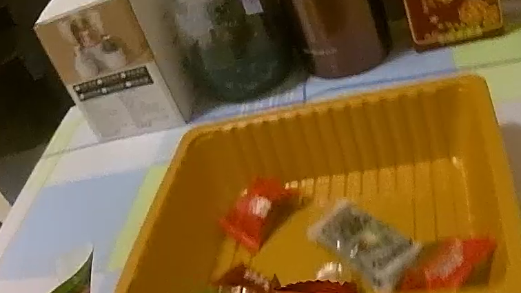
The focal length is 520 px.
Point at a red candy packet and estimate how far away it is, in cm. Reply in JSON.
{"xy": [266, 200], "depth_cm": 42.3}
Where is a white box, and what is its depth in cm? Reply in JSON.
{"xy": [105, 33], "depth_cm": 51.4}
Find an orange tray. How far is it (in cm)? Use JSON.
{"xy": [415, 154], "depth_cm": 43.1}
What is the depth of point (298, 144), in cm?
44.8
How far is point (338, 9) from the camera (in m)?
0.522
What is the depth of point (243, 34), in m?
0.541
